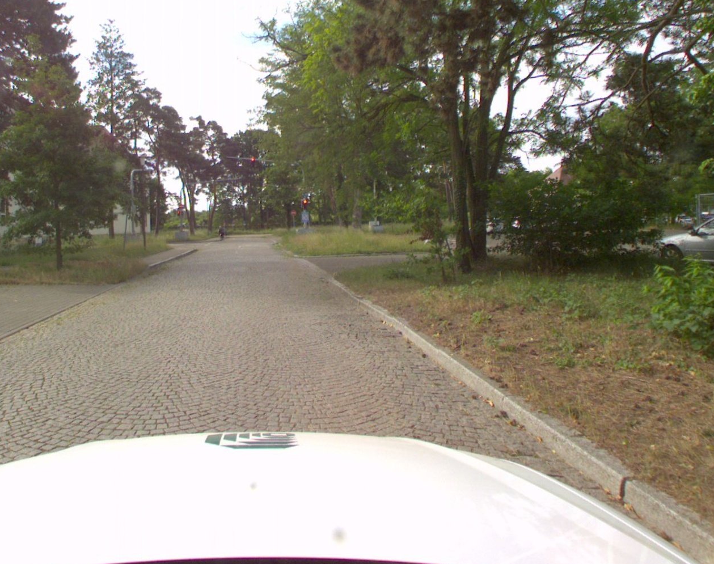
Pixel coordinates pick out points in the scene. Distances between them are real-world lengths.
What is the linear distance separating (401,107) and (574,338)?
10.8 m

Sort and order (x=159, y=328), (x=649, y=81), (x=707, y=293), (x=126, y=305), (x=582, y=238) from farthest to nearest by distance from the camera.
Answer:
1. (x=582, y=238)
2. (x=649, y=81)
3. (x=126, y=305)
4. (x=159, y=328)
5. (x=707, y=293)

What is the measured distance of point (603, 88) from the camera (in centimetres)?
1238

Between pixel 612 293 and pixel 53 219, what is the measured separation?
15.6 metres

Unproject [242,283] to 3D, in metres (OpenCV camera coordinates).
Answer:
(-3.10, 0.06, 14.18)

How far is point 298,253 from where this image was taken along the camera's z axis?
2830 centimetres

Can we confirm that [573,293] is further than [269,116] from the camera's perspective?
No

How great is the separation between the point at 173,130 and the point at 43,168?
168ft

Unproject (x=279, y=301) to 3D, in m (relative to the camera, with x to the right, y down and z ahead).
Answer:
(-1.64, 0.38, 10.98)

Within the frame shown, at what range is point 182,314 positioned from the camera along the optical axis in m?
9.25

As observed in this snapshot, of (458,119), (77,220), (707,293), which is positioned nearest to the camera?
(707,293)

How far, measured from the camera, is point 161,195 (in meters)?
61.4

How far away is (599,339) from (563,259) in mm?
9005

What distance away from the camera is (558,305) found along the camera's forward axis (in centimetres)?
796

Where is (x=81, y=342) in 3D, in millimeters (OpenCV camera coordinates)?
(-3791, 854, 7054)

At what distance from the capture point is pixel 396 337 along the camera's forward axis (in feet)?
25.7

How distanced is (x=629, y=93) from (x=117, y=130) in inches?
2095

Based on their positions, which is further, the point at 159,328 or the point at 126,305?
the point at 126,305

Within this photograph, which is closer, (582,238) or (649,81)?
(649,81)

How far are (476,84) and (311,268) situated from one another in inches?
438

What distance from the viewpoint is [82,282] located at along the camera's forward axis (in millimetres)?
15423

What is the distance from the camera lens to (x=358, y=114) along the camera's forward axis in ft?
54.5

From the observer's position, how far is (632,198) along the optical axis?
1362 centimetres
